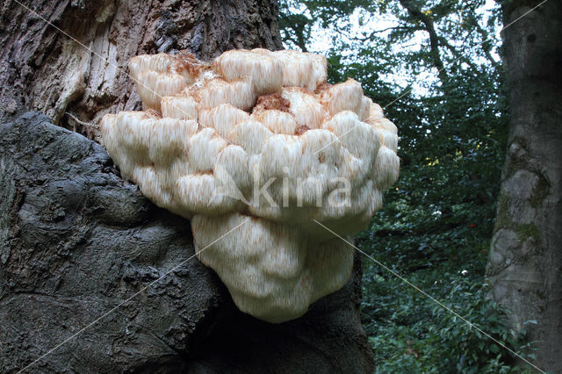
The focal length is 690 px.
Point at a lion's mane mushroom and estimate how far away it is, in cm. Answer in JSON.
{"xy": [259, 168], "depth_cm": 88.8}
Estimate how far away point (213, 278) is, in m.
0.990
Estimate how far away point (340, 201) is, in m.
0.903
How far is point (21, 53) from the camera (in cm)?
115.9
